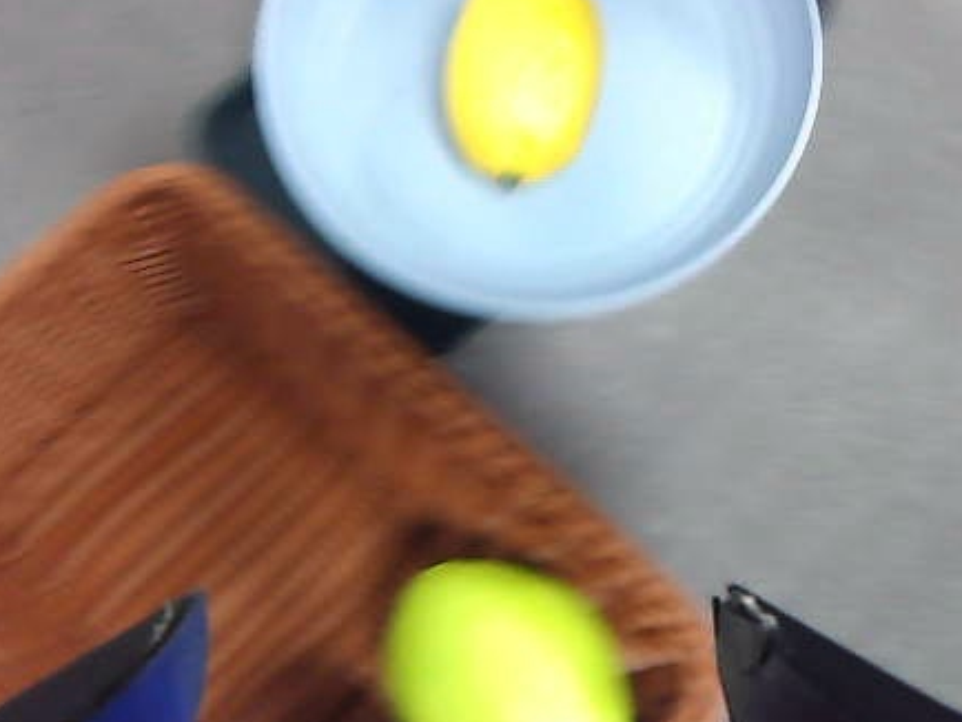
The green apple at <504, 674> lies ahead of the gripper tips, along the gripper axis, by 141 millimetres.
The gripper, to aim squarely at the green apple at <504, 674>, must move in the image down.
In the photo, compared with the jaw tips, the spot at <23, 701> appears lower.
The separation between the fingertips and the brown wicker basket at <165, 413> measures 312 millimetres.
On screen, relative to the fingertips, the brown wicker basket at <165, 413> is higher.
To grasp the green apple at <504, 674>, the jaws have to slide right.
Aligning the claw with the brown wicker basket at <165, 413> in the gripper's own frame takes 124 millimetres to the left and 72 millimetres down.
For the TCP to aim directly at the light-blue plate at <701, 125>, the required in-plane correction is 101 millimetres to the right and 39 millimetres up.
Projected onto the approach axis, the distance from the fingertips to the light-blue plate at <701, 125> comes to 332 millimetres.
